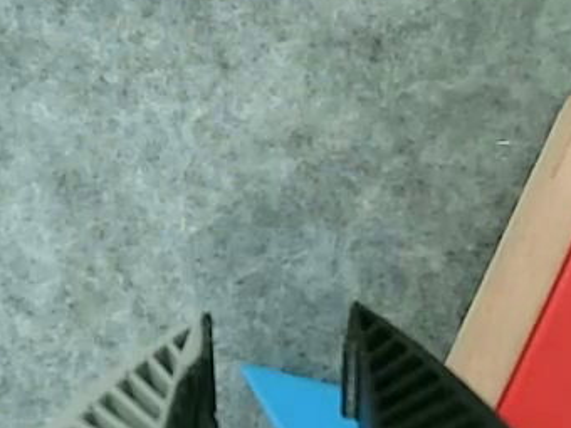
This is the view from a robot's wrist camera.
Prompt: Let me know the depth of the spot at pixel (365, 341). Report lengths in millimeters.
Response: 118 mm.

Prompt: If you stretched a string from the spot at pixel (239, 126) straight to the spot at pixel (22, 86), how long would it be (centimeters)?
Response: 4.0 cm.

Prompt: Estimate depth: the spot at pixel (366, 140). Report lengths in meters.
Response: 0.150 m.

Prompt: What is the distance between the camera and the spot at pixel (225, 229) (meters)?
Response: 0.147 m.

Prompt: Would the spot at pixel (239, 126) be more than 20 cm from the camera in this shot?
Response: No.

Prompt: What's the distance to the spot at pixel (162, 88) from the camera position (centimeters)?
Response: 14.5 cm.

